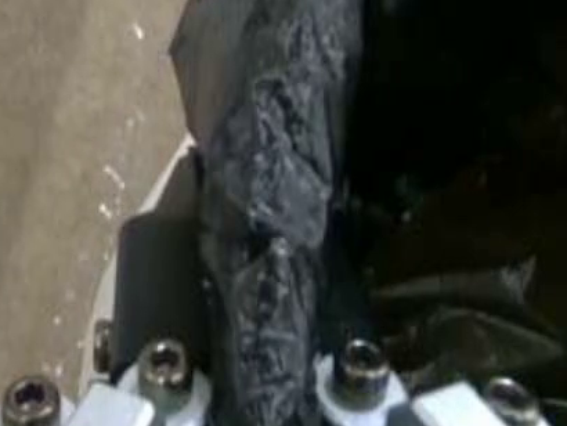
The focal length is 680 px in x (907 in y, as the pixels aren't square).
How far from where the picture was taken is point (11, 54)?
0.585 metres

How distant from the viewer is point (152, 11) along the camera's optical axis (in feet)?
2.177

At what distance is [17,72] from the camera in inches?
22.86

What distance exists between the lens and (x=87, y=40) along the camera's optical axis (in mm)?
622

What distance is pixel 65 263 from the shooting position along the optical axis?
1.733 ft

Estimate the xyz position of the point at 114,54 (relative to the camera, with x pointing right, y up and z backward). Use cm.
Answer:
(-16.1, 11.3, -62.5)

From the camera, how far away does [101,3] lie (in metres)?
0.644

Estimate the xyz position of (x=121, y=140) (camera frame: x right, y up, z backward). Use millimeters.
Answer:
(-146, 49, -591)

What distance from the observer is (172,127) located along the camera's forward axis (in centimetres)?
61.3

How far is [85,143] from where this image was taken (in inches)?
22.75

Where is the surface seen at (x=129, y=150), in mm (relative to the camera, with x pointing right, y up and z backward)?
(-138, 42, -590)

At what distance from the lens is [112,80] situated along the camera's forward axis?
2.014 feet
